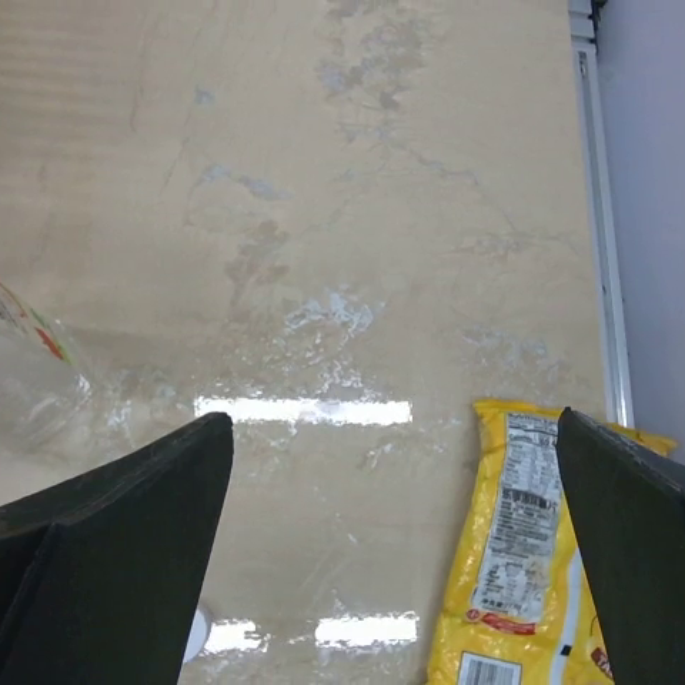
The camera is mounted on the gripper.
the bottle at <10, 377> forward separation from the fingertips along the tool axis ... 0.091 metres.
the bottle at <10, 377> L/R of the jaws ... Left.
